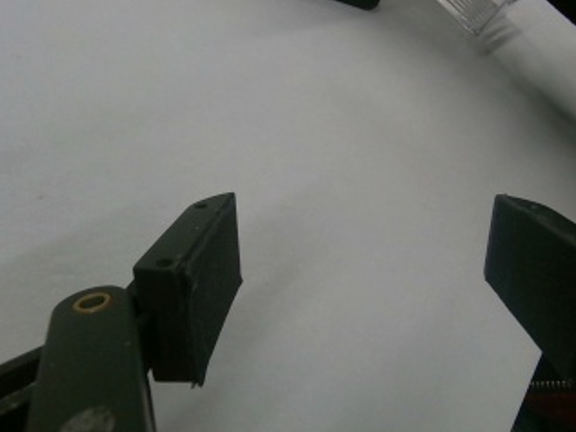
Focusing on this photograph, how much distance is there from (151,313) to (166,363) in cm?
1.0

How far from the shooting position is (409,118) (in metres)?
0.242

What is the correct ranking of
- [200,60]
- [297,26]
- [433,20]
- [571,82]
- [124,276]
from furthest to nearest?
[571,82] > [433,20] > [297,26] > [200,60] > [124,276]

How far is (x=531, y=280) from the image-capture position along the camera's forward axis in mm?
83

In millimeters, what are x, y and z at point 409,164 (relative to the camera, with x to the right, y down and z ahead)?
(70, -30, 221)

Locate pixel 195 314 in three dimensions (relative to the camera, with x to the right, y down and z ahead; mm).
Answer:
(-16, 18, 72)

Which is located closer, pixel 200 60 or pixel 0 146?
pixel 0 146

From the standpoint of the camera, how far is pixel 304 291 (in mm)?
160

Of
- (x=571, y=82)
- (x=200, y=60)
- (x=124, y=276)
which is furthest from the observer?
(x=571, y=82)

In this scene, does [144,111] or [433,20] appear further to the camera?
[433,20]

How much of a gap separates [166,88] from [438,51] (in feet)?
0.714

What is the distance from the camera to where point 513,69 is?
331mm

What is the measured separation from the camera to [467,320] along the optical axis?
0.594 ft

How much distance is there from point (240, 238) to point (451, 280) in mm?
106

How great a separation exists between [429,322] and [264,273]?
0.259 ft

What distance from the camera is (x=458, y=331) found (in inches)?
6.93

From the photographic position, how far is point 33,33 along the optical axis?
176 mm

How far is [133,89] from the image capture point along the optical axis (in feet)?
0.589

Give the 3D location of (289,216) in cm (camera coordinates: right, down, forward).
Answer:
(0.1, 0.0, 17.5)

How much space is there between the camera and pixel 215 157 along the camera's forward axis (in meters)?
0.177

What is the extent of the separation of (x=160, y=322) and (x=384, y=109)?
20.4 cm

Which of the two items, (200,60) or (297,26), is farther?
(297,26)
